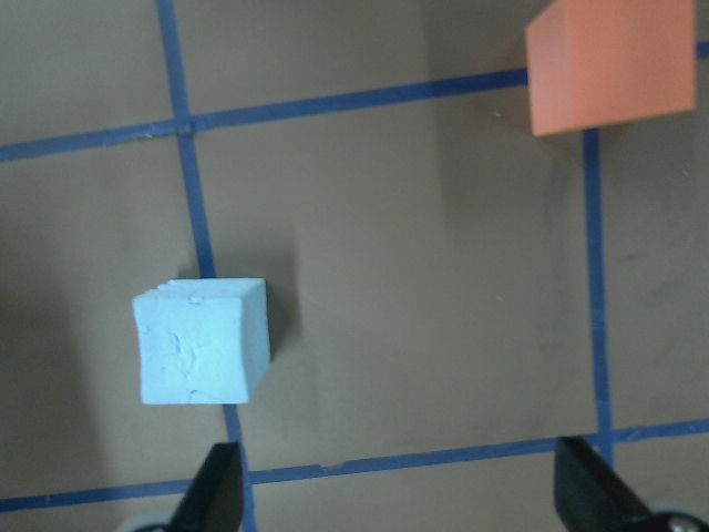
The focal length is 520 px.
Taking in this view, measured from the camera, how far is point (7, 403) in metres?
0.35

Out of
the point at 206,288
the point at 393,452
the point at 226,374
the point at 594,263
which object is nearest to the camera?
the point at 226,374

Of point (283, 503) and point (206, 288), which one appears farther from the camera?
point (283, 503)

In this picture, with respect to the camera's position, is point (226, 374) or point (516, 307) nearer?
point (226, 374)

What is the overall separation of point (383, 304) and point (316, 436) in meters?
0.10

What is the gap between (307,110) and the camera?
0.31m

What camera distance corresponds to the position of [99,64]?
30.9 cm

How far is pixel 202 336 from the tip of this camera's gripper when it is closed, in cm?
15.1

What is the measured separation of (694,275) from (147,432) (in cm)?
36.9

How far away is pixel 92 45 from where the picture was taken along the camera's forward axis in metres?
0.31

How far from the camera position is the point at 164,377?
28.1 centimetres

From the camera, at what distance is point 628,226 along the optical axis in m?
0.32

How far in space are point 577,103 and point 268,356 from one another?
0.23 meters

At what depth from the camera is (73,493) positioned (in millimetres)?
357

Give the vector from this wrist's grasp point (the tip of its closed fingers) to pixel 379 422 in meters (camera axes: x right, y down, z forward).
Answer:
(0.003, 0.046, 0.182)

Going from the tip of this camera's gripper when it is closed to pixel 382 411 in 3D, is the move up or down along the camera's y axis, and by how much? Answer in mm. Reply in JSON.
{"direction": "down", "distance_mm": 39}

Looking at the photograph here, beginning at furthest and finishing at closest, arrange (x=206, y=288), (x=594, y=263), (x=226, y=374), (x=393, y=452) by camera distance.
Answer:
(x=393, y=452) → (x=594, y=263) → (x=206, y=288) → (x=226, y=374)

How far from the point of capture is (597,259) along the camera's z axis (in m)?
0.32

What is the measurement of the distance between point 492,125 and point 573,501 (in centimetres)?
22.9

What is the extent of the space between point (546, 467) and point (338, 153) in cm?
24.7

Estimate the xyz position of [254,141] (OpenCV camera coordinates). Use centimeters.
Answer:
(-6.2, -7.6, 31.4)

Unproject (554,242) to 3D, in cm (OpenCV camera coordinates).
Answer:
(12.2, -1.5, 31.9)

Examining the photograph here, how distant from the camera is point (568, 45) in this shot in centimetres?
24.2

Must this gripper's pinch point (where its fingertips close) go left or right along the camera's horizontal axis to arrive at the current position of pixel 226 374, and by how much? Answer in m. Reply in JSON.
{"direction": "left", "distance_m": 0.082}

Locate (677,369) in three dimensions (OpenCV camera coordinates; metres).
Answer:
(0.206, 0.067, 0.330)

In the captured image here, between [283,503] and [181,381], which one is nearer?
[181,381]

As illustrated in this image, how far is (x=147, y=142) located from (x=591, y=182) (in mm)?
271
